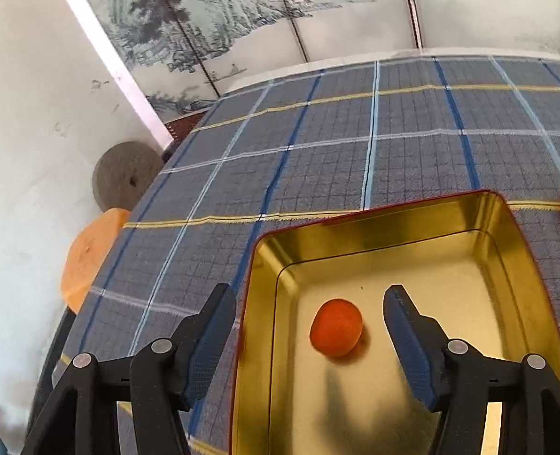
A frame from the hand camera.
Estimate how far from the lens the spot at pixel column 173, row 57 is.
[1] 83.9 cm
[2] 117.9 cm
2
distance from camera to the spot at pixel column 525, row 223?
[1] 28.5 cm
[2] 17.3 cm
2
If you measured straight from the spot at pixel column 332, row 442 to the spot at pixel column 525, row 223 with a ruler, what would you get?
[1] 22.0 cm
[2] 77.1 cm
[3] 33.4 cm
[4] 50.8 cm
1
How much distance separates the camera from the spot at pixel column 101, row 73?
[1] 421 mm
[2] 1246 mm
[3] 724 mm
2
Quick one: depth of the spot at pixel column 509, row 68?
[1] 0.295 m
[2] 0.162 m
1
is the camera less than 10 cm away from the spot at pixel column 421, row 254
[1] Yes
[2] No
2
